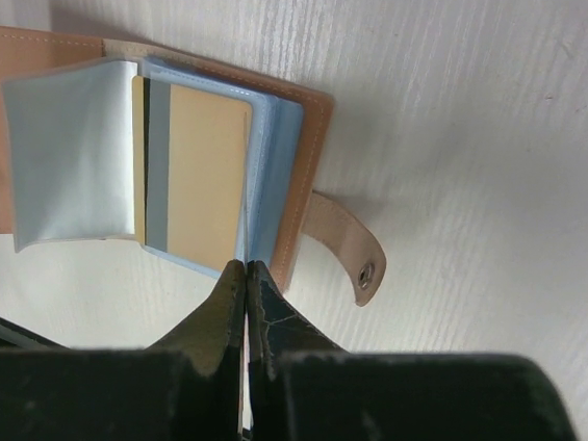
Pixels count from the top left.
Q: How far back from the lens is the surface at column 335, row 63?
A: Around 6.5 in
Q: Find the real distance, not the image one, between the surface at column 6, row 231 and the surface at column 335, row 63.
A: Around 6.7 in
Q: Quick one: depth of the surface at column 6, row 231?
A: Around 8.1 in
Q: I want to know how far the surface at column 375, row 320 is from the camera.
A: Around 8.4 in
Q: What's the depth of the surface at column 501, row 195 in this frame?
A: Around 6.6 in
Q: distance camera the surface at column 147, row 192
A: Around 7.9 in
Q: Is the surface at column 570, row 250 less than 12 in away from where the picture was taken? (yes/no)
A: Yes
Q: How much distance separates the camera from the surface at column 128, row 237?
A: Around 8.9 in
